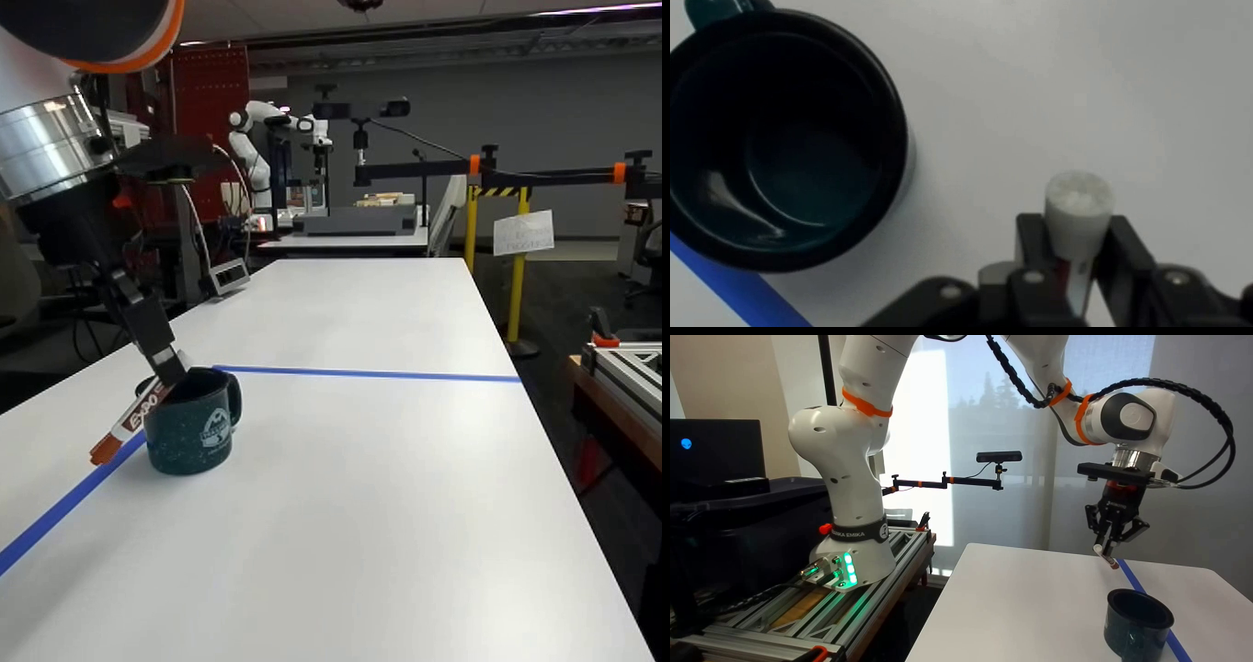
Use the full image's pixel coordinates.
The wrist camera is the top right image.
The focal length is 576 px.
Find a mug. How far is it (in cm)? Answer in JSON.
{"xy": [773, 141], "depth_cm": 30.3}
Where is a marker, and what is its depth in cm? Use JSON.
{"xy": [1079, 222], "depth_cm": 15.8}
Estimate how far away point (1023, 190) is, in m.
0.314
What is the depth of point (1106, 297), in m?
0.153
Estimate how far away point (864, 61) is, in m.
0.221
